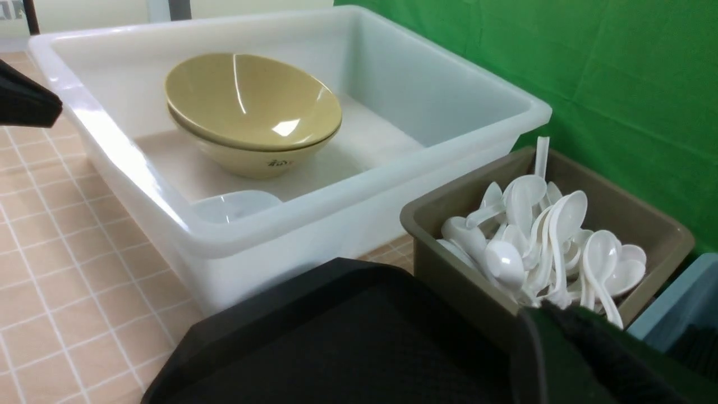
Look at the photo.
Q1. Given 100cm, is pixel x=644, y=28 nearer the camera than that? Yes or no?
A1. Yes

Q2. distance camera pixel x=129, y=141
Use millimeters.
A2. 455mm

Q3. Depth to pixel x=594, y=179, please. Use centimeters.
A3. 67.1cm

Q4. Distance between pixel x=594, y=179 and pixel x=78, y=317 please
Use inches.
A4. 24.2in

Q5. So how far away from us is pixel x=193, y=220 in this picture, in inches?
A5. 15.3in

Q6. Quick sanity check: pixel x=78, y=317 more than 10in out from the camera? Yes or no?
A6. Yes

